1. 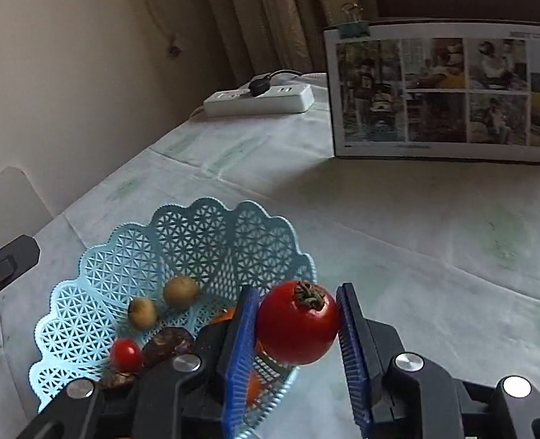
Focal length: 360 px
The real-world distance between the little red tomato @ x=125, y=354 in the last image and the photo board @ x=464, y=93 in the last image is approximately 14.6 inches.
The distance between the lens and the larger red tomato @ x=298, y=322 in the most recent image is 4.2 inches.
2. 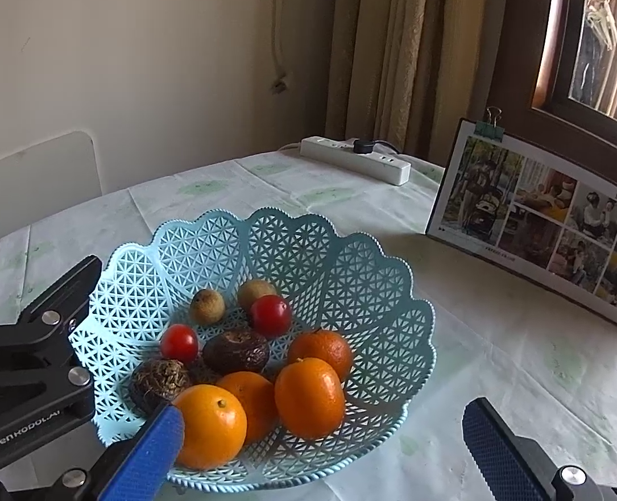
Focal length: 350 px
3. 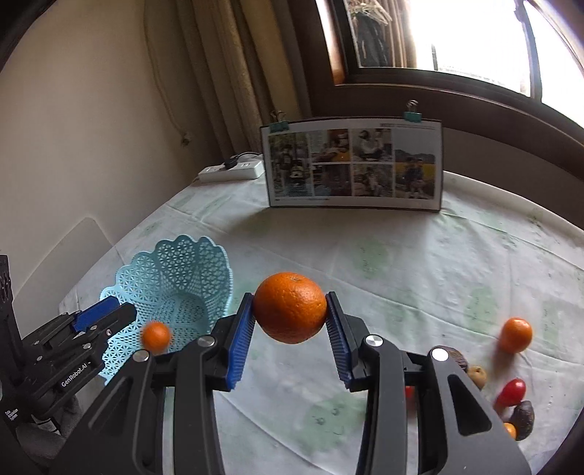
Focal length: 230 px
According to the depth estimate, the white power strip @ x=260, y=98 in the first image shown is 20.7 inches from the camera.
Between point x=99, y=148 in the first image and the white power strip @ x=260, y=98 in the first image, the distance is 18.1 inches.
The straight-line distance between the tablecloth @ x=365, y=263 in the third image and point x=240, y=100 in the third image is 28.3 inches.
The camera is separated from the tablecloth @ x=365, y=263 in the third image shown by 10.2 inches.
